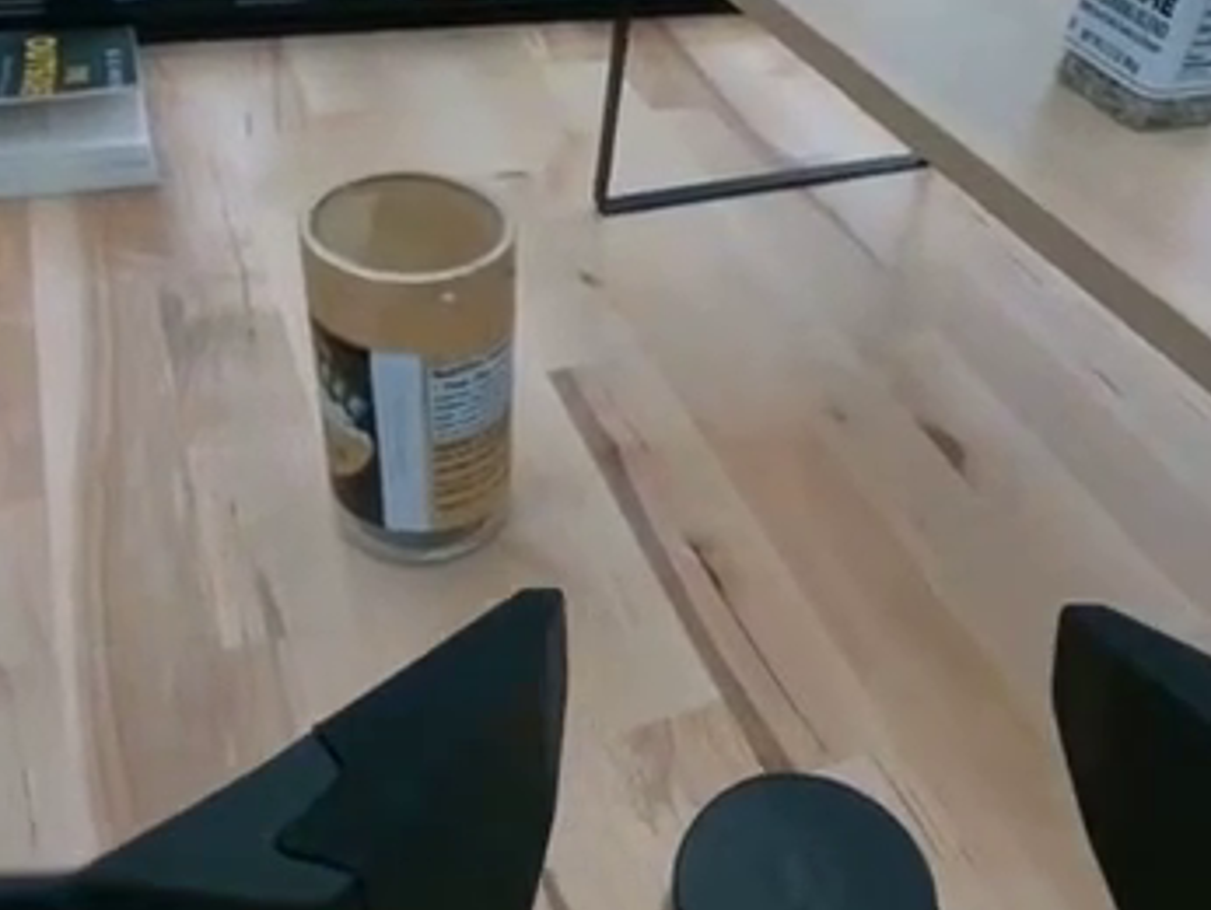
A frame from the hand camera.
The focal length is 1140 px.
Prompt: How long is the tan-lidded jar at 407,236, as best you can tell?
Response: 11.9 cm

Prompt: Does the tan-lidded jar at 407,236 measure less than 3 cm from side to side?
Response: No

